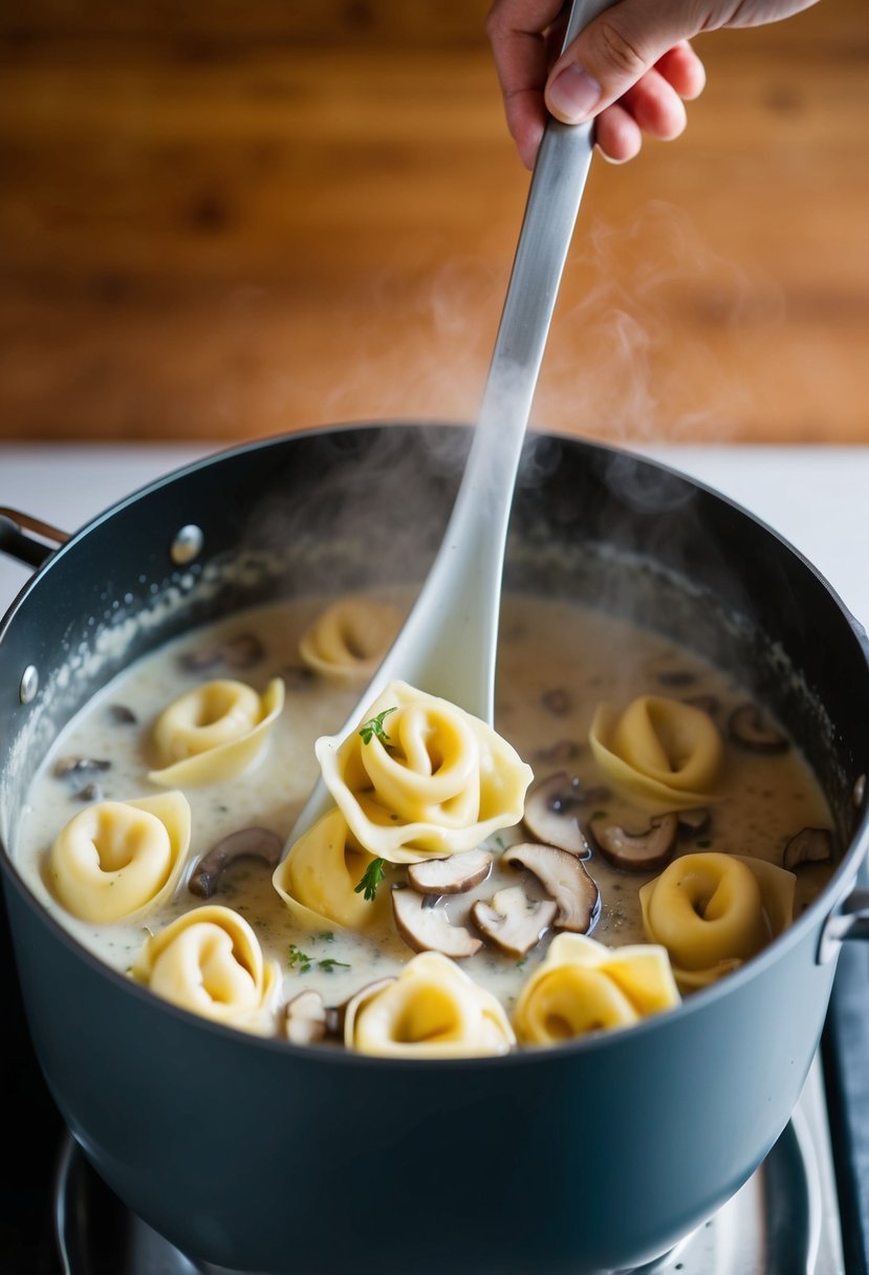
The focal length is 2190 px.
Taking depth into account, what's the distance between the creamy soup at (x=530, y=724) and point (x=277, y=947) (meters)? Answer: Around 0.110 m, point to point.
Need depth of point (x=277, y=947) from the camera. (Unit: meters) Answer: 0.515 m, roughly.
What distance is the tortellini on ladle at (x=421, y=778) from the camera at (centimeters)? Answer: I'd estimate 52.3 cm.
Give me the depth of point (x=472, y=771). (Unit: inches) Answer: 20.8 in, roughly.
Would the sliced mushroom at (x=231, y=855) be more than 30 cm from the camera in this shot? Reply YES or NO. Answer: YES
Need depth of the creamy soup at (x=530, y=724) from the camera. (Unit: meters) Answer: It's 0.590 m away.
